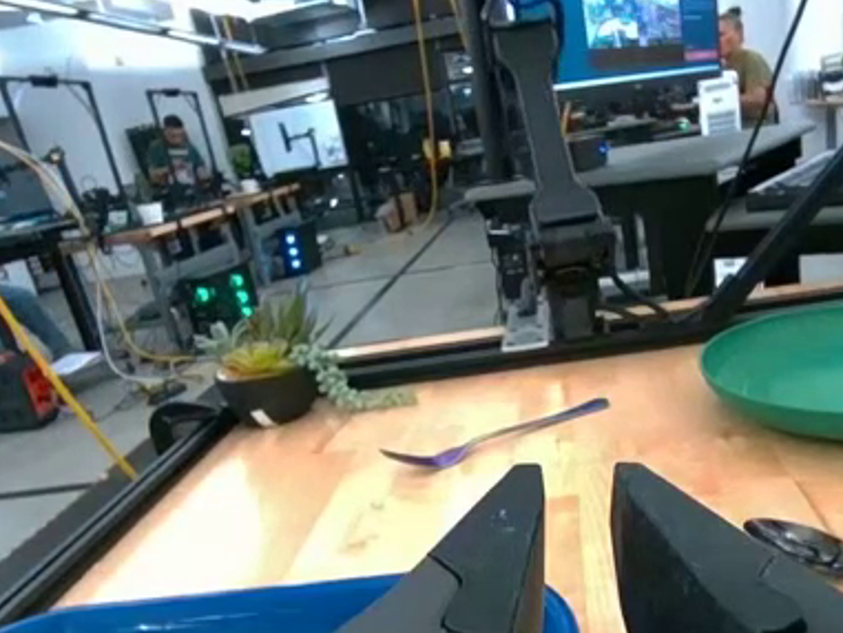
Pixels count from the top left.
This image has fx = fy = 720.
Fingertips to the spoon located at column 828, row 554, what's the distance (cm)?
About 31.2 centimeters.
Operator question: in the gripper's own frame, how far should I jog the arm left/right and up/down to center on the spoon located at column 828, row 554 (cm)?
Right by 15.4 centimeters / down by 15.5 centimeters.
